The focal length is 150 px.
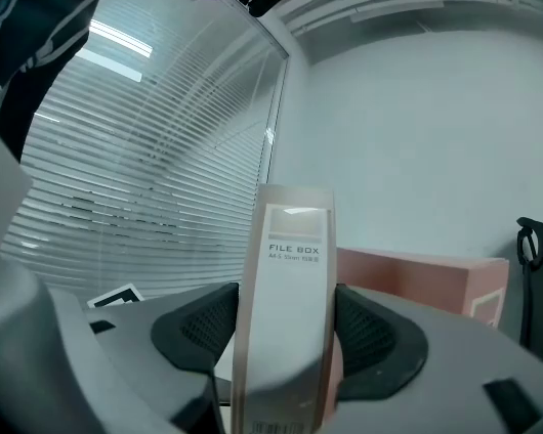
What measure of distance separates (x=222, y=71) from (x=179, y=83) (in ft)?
0.776

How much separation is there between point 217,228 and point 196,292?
511mm

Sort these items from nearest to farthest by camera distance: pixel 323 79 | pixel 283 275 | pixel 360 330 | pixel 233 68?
pixel 360 330 → pixel 283 275 → pixel 233 68 → pixel 323 79

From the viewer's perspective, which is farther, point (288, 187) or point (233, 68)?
point (233, 68)

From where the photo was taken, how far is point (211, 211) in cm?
54.3

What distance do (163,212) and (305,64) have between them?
158.4 centimetres

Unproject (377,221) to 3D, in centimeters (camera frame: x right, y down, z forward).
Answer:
(47.7, 2.6, 60.8)

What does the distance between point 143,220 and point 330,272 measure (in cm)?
48.4

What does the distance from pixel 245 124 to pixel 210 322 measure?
2.482 ft

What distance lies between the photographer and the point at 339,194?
742 mm

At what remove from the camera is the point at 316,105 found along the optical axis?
36.57 inches

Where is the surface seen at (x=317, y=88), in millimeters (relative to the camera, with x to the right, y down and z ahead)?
(339, -1003, 950)

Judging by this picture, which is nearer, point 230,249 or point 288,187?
point 288,187

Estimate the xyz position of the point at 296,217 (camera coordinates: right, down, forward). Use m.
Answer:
(0.016, 0.000, 0.098)

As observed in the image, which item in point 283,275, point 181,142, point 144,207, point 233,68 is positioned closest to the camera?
point 283,275

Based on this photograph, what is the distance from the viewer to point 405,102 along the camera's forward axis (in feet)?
1.776

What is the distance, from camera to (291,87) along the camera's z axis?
82.1 centimetres

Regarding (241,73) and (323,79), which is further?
(323,79)

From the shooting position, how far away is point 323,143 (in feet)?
2.770

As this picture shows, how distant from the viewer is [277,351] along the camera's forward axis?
0.241 feet

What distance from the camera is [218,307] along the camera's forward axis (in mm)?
74

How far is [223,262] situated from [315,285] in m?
0.545

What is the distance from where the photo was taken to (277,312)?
0.271 feet
